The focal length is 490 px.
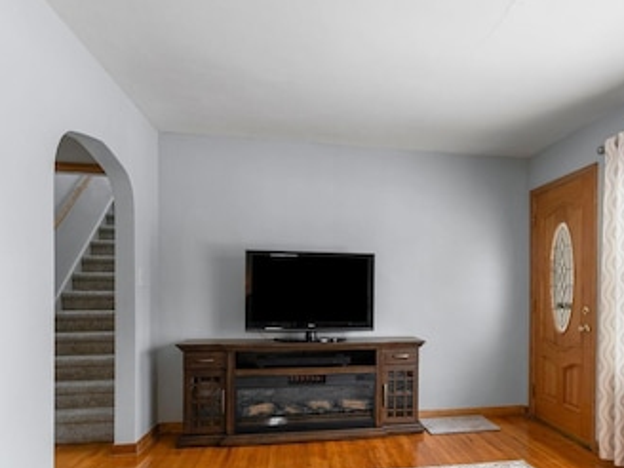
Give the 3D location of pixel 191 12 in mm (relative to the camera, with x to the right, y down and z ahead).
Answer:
(-522, -1020, 2629)

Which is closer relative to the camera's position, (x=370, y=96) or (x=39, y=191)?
(x=39, y=191)

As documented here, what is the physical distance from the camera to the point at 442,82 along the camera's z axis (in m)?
3.12

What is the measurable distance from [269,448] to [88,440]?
141 cm

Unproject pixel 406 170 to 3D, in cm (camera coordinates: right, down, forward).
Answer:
(91, -57, 458)

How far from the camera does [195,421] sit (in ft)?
12.7

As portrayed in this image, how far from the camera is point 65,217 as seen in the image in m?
6.17

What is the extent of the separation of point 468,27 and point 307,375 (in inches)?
108

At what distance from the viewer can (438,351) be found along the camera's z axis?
14.4 ft

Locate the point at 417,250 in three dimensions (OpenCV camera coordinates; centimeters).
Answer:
(101, 16, 451)

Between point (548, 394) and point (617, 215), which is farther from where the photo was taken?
point (548, 394)

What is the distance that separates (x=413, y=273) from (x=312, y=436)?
1699mm

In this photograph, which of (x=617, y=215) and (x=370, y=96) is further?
(x=370, y=96)

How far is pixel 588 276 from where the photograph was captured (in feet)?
11.1

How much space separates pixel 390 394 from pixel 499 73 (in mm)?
2579

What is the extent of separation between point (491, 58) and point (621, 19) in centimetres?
69

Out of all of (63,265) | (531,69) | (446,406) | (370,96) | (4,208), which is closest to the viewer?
(4,208)

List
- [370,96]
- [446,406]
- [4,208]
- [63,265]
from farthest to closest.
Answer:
[63,265] > [446,406] > [370,96] > [4,208]

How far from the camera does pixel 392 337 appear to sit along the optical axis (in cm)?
431

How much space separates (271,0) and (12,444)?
7.12 feet

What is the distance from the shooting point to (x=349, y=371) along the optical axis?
156 inches

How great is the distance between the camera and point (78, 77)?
118 inches

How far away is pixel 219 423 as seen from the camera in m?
3.88
